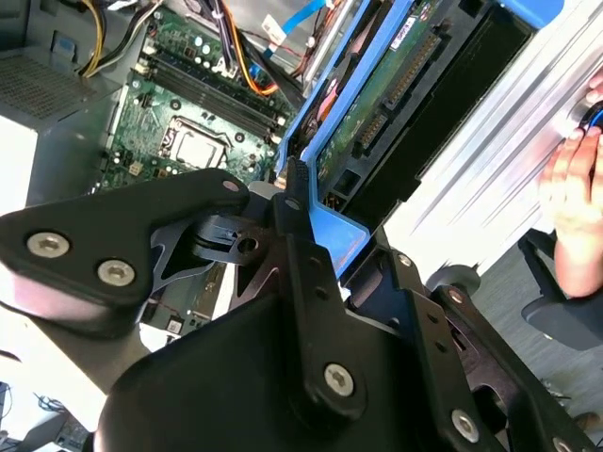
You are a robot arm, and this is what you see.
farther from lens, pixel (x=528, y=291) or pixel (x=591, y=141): Pixel (x=528, y=291).
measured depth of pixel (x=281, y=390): 0.067 m.
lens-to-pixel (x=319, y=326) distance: 0.075 m.
